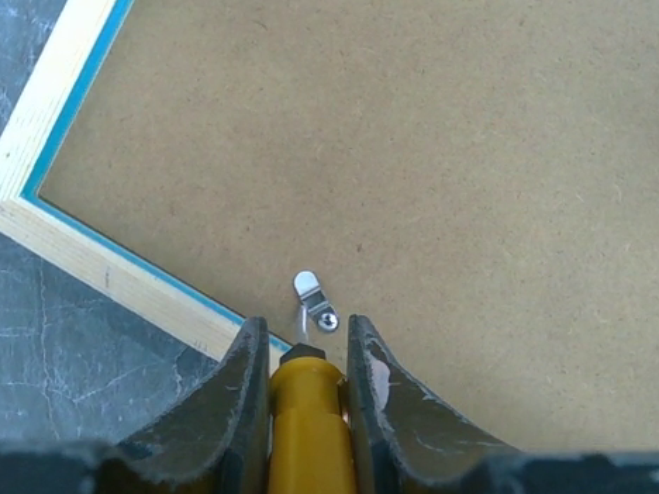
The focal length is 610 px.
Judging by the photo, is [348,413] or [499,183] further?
[499,183]

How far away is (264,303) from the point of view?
20.6 centimetres

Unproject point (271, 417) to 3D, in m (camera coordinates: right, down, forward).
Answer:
(-0.008, 0.024, 0.086)

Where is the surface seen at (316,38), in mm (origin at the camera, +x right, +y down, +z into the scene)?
(-4, -69, 202)

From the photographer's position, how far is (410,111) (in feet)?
0.651

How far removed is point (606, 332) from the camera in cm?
19.4

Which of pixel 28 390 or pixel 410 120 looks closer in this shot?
pixel 410 120

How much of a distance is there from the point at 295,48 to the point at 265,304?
0.086m

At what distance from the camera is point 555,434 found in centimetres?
19.7

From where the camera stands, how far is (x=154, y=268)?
0.207 meters

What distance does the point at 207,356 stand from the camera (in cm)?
21.7

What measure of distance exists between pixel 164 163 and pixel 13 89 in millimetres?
69

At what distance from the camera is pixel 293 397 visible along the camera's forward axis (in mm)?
96

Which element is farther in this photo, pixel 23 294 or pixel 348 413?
pixel 23 294

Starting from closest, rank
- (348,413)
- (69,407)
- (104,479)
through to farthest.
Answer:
(104,479)
(348,413)
(69,407)

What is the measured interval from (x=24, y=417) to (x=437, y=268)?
0.533 feet

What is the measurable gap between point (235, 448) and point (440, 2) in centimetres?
16.7

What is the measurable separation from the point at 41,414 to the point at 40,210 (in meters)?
0.079

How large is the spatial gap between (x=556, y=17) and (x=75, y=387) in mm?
210

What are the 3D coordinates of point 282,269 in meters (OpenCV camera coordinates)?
(-0.016, 0.008, 0.205)

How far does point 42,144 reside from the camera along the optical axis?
0.667 ft

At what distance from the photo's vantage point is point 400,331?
0.201 metres

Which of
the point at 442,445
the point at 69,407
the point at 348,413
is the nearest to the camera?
the point at 442,445
